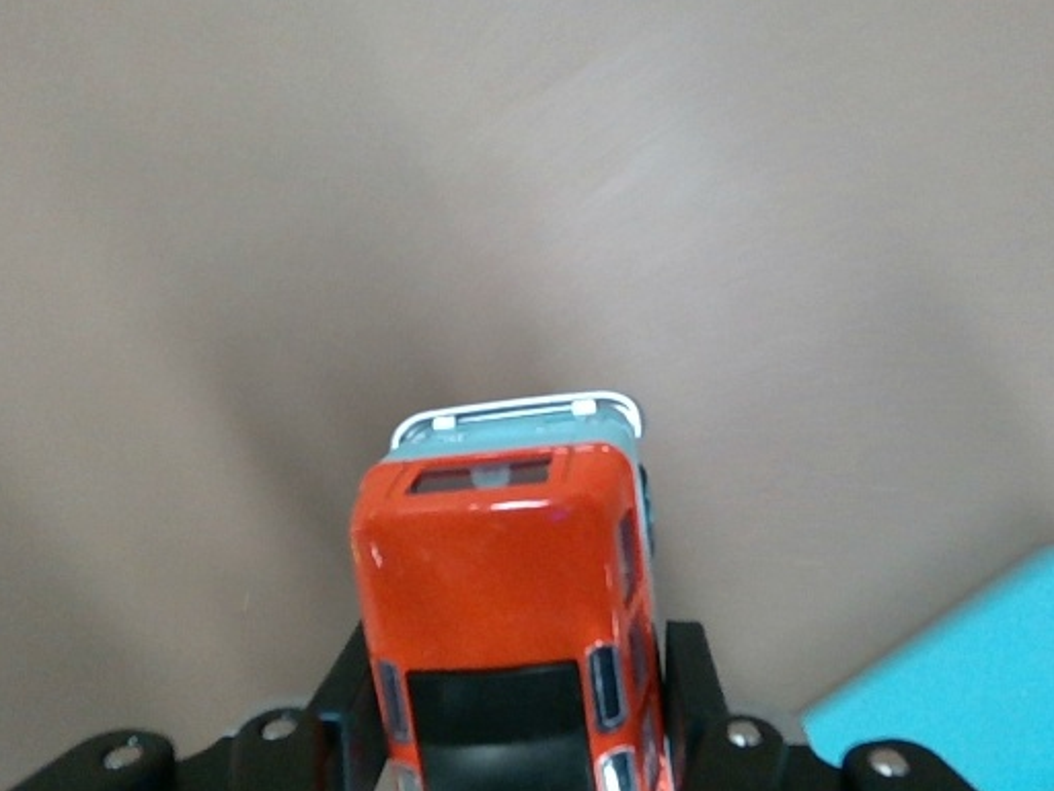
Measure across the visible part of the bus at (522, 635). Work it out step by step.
Physical size ~ 4.7 cm
Opposite edges: (369, 649), (653, 624)
Size in pixels = sqrt((653 - 369)**2 + (649 - 624)**2) = 285 px
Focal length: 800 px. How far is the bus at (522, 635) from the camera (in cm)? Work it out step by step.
Distance = focal length * physical size / size in pixels = 800 * 4.7 / 285 = 13.2 cm
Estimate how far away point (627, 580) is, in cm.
12.6
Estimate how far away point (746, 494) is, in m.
0.26
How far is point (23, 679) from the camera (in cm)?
25.0
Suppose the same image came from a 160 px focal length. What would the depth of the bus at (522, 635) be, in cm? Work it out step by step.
Distance = focal length * physical size / size in pixels = 160 * 4.7 / 285 = 2.6 cm
